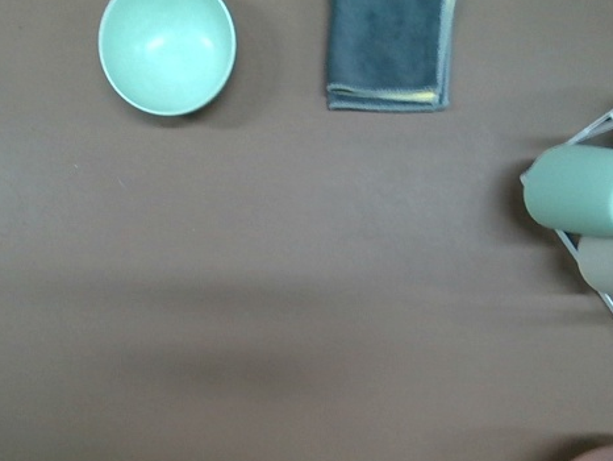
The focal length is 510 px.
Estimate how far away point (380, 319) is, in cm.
55.8
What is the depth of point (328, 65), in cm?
52.1
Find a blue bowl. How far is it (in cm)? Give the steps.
Location: (167, 37)
Edge pixels: (99, 45), (234, 45)
Span in the image = 234 - 99 = 135 px
Physical span ~ 13.4 cm
Distance = focal length * physical span / span in the image = 510 * 13.4 / 135 = 50.6 cm
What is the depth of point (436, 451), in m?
0.57
